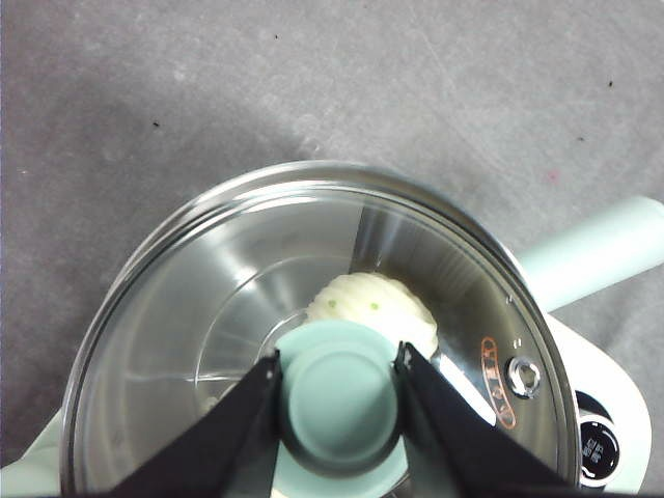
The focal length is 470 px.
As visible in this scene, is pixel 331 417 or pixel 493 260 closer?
pixel 331 417

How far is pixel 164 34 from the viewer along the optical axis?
32.6cm

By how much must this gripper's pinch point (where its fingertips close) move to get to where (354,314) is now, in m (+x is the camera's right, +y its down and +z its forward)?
(0.005, -0.004, 0.060)

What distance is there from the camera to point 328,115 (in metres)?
0.326

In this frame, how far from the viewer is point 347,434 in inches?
4.04

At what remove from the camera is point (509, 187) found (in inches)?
12.87

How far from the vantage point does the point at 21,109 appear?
1.008 feet

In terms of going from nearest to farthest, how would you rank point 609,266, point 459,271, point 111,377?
point 111,377
point 459,271
point 609,266

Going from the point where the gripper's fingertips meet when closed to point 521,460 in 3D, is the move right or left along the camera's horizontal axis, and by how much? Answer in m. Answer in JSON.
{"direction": "right", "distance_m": 0.027}

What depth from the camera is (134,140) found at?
30.9cm

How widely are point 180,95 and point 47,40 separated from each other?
0.097 metres

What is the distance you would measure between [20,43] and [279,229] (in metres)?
0.277

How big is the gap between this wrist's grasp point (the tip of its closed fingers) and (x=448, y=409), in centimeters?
4.0

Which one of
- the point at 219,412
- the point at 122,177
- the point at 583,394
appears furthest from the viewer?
the point at 122,177

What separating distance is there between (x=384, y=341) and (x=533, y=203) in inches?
9.81

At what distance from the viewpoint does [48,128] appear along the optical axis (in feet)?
1.005

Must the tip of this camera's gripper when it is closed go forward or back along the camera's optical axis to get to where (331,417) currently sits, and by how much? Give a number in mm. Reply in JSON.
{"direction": "back", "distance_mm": 19}

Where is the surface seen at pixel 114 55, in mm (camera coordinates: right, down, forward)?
(-152, -131, 320)

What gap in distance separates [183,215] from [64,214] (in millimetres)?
188

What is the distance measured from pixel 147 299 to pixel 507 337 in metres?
0.120

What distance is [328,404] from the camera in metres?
0.105

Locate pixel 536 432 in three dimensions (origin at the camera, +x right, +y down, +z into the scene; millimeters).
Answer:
(63, 59, 153)

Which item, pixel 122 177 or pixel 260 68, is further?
pixel 260 68

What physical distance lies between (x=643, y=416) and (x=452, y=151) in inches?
7.60

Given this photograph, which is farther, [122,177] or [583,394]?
[122,177]

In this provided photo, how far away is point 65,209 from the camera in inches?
11.70

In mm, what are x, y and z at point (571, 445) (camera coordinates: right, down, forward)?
(72, 61, 148)
